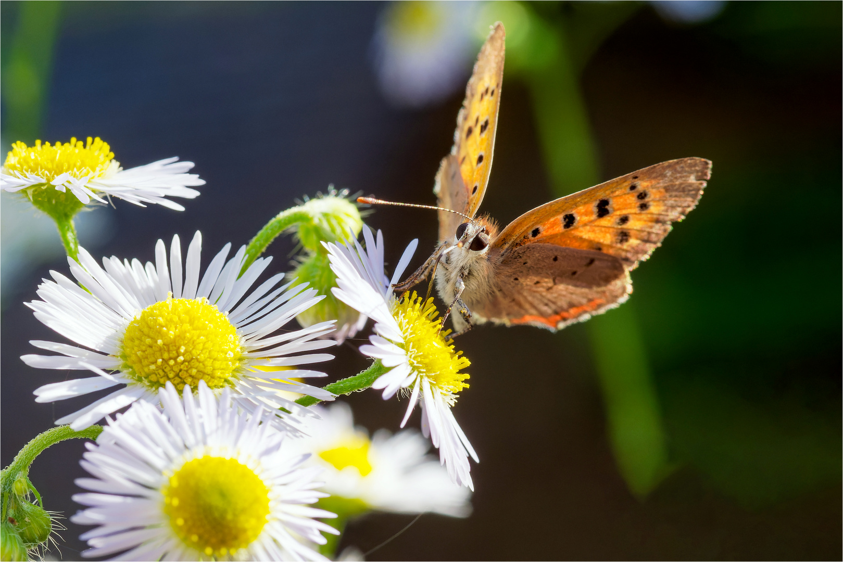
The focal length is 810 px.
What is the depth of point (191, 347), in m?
0.04
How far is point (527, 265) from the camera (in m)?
0.06
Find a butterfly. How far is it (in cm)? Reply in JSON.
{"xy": [545, 237], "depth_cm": 5.5}
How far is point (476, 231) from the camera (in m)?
0.05
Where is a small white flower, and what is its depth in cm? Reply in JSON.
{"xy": [175, 330], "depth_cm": 4.0}
